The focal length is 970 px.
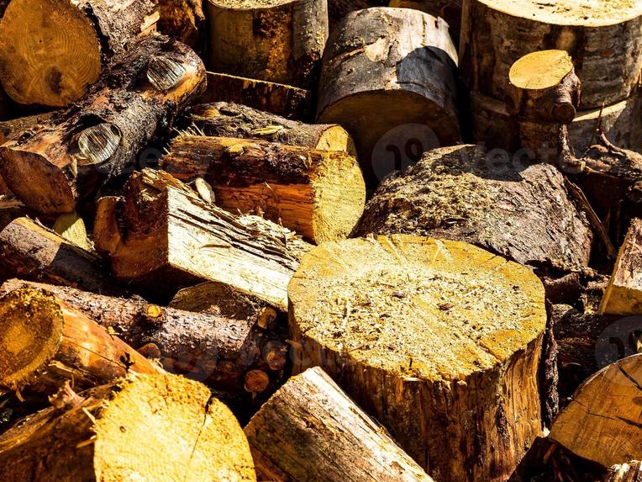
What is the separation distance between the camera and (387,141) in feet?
15.0

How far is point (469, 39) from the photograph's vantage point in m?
4.52

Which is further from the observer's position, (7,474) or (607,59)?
(607,59)

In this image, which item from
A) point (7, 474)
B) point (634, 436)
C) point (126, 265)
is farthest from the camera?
point (126, 265)

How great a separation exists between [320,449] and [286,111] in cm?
236

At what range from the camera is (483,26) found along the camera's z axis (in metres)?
4.38

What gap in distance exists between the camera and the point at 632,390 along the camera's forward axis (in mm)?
2987

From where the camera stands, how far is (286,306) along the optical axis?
134 inches

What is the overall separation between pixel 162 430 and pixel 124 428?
10 centimetres

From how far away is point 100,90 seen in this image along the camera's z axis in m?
4.08

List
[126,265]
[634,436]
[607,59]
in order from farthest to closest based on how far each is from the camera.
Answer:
[607,59]
[126,265]
[634,436]

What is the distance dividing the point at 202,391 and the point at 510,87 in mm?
2128

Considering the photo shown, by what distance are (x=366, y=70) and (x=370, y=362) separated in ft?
6.87

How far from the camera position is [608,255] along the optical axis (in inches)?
161

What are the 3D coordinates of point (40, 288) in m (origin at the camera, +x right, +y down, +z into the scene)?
(-0.93, 0.16, 3.18)

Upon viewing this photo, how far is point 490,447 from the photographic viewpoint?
2934 mm

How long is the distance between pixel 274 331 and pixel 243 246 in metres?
0.58

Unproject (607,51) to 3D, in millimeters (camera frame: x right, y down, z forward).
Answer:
(1235, -822, 4276)

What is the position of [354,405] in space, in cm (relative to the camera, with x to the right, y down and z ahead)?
(9, 46, 276)

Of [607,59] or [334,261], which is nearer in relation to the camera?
[334,261]

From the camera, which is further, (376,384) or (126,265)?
(126,265)

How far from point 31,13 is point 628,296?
8.92ft

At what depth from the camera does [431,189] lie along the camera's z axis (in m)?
3.82
